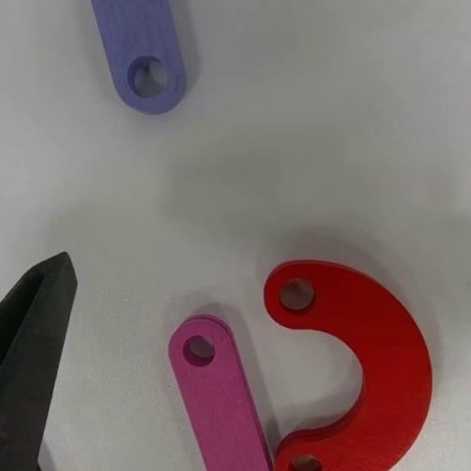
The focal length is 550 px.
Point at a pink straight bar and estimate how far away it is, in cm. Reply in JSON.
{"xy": [206, 363], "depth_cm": 15.4}
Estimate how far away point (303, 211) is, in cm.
14.7
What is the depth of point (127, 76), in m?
0.137
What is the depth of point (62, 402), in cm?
16.5
